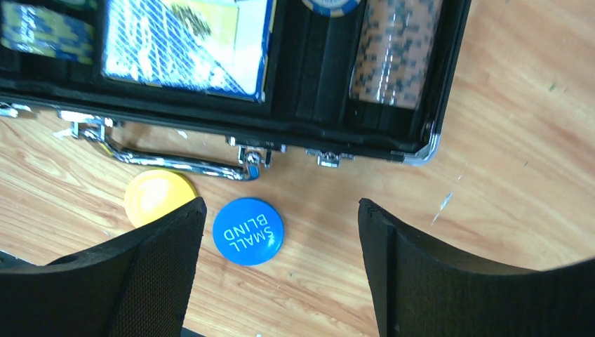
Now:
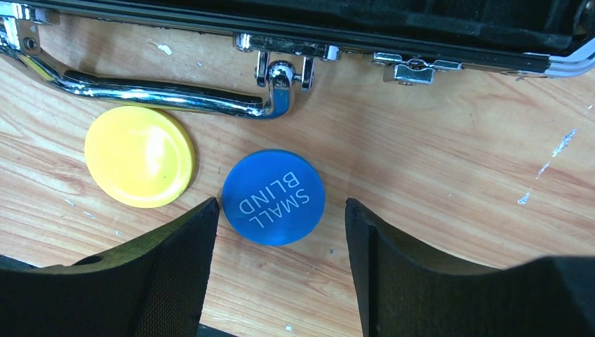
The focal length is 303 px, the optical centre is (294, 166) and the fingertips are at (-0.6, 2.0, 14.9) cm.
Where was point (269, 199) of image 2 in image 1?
[245, 231]
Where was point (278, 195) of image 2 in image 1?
[252, 229]
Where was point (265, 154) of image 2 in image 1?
[245, 200]
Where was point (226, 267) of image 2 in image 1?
[213, 285]
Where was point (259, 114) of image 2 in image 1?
[240, 178]
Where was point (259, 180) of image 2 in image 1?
[239, 217]
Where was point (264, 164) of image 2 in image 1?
[244, 207]
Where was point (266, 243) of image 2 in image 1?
[241, 263]
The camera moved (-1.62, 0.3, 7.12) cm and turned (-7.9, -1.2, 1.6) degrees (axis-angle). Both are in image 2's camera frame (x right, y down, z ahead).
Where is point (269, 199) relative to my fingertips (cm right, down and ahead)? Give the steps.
Match in image 1: (245, 231)
Lens distortion: small
Without the rotation = (245, 231) rotated by (7.9, 1.2, -1.6) degrees = (254, 189)
Shift in x = 254 - 269 = -15 px
Pixels from centre = 254 - 294 = -40 px
Depth = (focal length · move right - pixels from centre · move ahead) / shift = (303 · (-1.62) - (-40) · 7.12) / (-15) = (-490.86 - (-284.8)) / (-15) = -206.06 / (-15) = 13.7 cm
Right of the camera = (x - centre x) · depth / focal length = (269 - 294) · 13.7 / 303 = -1.1 cm
Down from the camera = (y - centre y) · depth / focal length = (199 - 166) · 13.7 / 303 = 1.5 cm
From the fingertips = (right, down, depth) - fingertips = (-1.1, 1.5, 13.7) - (-0.6, 2.0, 14.9) = (-0.5, -0.5, -1.2) cm
Between the fingers? maybe
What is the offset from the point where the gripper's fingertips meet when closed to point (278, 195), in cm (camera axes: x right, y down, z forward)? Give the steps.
Match in image 1: (252, 229)
Lens distortion: small
Without the rotation = (252, 229) rotated by (7.9, 1.2, -1.6) degrees = (260, 187)
Shift in x = 260 - 278 = -18 px
Pixels from centre = 260 - 294 = -34 px
Depth = (focal length · move right - pixels from centre · move ahead) / shift = (303 · (-1.62) - (-34) · 7.12) / (-18) = (-490.86 - (-242.08)) / (-18) = -248.78 / (-18) = 13.8 cm
Right of the camera = (x - centre x) · depth / focal length = (278 - 294) · 13.8 / 303 = -0.7 cm
Down from the camera = (y - centre y) · depth / focal length = (195 - 166) · 13.8 / 303 = 1.3 cm
From the fingertips = (right, down, depth) - fingertips = (-0.7, 1.3, 13.8) - (-0.6, 2.0, 14.9) = (-0.1, -0.7, -1.1) cm
Between the fingers? maybe
